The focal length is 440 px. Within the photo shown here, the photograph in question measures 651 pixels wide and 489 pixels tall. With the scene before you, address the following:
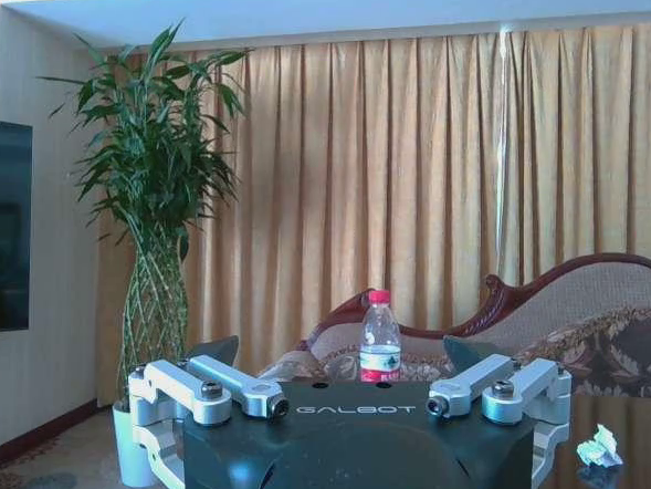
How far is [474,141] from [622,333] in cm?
130.8

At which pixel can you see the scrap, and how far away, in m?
(599, 445), 0.556 m

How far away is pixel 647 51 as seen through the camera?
2.453m

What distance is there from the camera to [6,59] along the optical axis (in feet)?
7.067

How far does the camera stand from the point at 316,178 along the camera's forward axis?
2687 millimetres

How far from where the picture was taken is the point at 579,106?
250.1cm

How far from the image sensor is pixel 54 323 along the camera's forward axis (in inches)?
98.08

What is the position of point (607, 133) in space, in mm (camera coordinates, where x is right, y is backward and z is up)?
(1605, -2477, 634)

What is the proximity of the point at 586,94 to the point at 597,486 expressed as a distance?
8.435ft

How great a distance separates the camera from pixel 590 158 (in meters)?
2.478

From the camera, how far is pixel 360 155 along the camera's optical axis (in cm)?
266.1

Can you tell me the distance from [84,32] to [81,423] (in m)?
2.313

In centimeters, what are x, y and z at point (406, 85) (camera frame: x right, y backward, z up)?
(48.4, -260.8, 95.2)

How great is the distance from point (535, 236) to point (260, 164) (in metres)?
1.699

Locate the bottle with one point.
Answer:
[379,335]

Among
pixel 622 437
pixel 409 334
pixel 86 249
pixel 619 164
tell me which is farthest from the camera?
pixel 86 249

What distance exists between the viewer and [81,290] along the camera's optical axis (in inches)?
106.30

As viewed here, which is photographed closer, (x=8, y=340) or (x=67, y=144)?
(x=8, y=340)

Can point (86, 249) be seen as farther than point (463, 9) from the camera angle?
Yes
